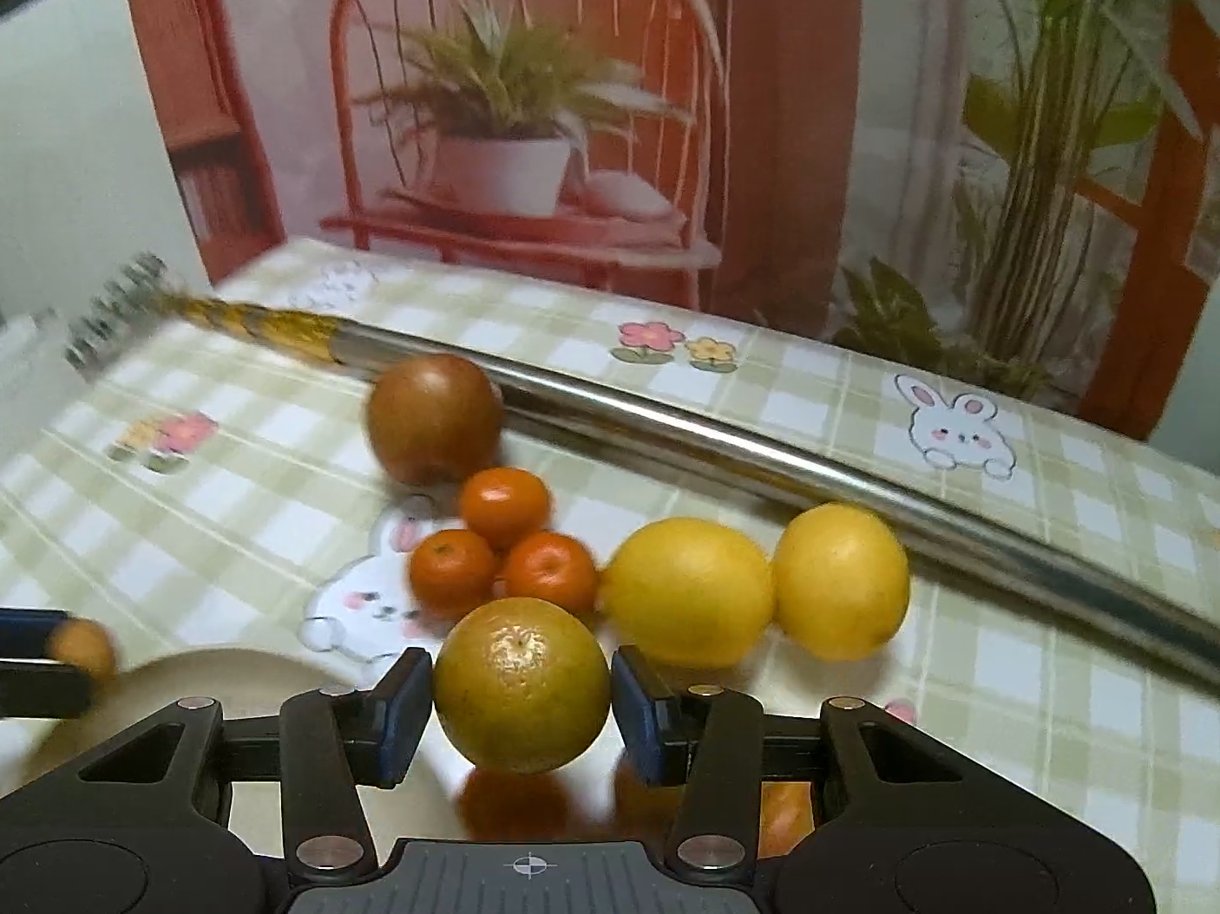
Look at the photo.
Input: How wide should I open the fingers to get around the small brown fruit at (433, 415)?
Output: In reality, the small brown fruit at (433, 415) is 6.4 cm wide.
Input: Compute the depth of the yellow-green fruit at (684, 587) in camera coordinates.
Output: From where the picture was taken, the yellow-green fruit at (684, 587) is about 21.2 cm away.
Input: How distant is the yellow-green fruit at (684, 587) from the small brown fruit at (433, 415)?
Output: Between the small brown fruit at (433, 415) and the yellow-green fruit at (684, 587), the distance is 13.5 cm.
